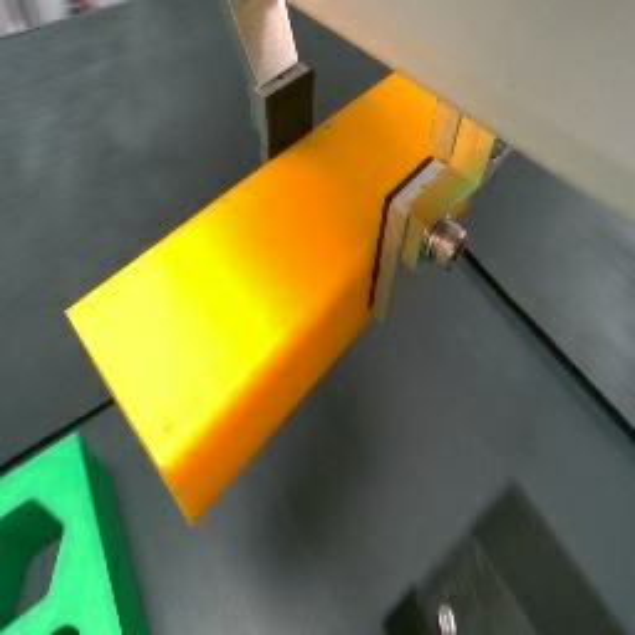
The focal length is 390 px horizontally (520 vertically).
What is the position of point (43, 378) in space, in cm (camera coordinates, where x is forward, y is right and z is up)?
(29.3, -20.3, -3.3)

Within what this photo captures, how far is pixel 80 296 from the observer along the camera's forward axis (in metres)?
0.298

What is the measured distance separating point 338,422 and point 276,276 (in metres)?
0.218

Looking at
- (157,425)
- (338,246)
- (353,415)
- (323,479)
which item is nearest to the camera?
(157,425)

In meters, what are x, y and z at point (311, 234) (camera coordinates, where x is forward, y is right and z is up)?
(0.116, 0.000, 0.019)

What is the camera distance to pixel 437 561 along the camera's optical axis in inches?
10.33

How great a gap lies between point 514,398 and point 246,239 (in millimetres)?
289

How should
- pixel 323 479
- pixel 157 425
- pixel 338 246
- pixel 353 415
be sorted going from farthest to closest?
1. pixel 353 415
2. pixel 323 479
3. pixel 338 246
4. pixel 157 425

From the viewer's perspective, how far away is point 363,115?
0.482 ft

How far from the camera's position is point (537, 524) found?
240 millimetres

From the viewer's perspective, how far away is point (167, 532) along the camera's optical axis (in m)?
0.272

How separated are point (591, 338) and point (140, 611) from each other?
1.218 feet

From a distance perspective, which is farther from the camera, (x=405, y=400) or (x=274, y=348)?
(x=405, y=400)

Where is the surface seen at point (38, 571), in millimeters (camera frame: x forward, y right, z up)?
(258, -182, -127)

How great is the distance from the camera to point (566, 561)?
0.752 ft

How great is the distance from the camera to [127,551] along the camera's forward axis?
0.262 metres

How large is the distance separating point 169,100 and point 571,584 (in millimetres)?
374

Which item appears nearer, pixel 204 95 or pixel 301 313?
pixel 301 313

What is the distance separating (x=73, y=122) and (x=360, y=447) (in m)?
0.284

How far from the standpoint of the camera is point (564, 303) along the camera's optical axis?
334 mm

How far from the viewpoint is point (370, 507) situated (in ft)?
0.920

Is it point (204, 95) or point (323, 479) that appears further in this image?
point (204, 95)

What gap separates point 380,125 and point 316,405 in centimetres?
20.5
